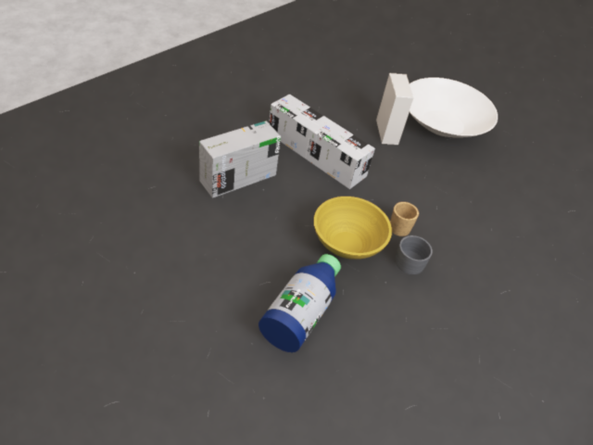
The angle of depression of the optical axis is 47 degrees.
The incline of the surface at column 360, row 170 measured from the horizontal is 90 degrees.
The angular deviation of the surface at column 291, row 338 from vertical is 1 degree.
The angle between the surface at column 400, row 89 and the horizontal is 1 degree.
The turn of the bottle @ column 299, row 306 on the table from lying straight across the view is 60 degrees.
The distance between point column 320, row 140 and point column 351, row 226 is 15.3 cm.
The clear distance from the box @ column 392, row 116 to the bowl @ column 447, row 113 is 1.2 cm.
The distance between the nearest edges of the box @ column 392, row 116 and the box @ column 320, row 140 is 9.1 cm.
